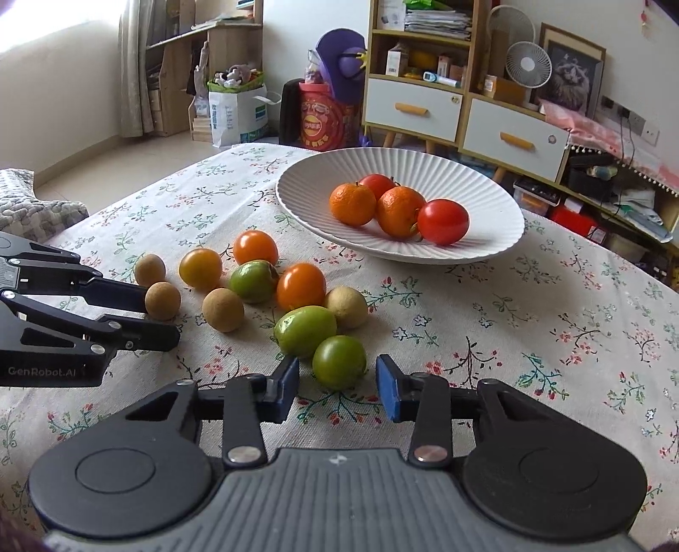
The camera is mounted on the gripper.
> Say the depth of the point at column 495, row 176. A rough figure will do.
About 99cm.
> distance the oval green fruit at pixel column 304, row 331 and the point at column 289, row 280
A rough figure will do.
About 4cm.
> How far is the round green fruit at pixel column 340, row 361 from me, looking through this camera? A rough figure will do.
About 15cm.
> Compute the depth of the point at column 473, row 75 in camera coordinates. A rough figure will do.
About 82cm.
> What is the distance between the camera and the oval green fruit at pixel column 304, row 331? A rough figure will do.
About 16cm.
